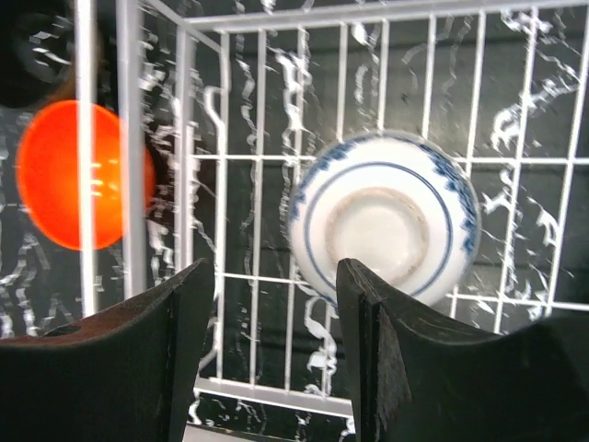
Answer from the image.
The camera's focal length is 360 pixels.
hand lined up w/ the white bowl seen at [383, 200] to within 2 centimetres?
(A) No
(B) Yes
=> A
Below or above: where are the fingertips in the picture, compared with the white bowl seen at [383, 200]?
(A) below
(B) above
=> A
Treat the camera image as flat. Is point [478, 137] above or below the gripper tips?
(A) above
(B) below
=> A
